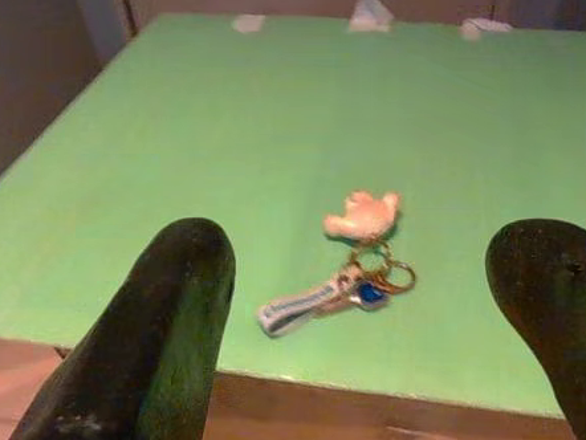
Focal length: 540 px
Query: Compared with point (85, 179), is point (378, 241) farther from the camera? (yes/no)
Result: No.
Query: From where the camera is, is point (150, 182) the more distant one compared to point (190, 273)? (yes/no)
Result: Yes.
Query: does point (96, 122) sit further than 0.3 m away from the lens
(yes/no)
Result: Yes.
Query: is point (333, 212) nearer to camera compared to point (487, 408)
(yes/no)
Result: No.
